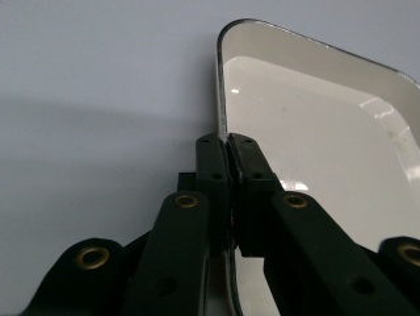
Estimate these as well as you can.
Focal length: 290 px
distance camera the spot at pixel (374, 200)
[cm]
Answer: That's 14.0 cm.
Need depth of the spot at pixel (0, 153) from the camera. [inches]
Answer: Close to 3.4 in.
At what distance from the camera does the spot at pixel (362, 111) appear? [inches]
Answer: Around 6.9 in.
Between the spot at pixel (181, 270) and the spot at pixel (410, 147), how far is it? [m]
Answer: It's about 0.178 m.
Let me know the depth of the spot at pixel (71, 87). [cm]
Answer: The camera is 10.6 cm from the spot at pixel (71, 87).
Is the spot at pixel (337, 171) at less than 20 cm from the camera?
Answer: Yes
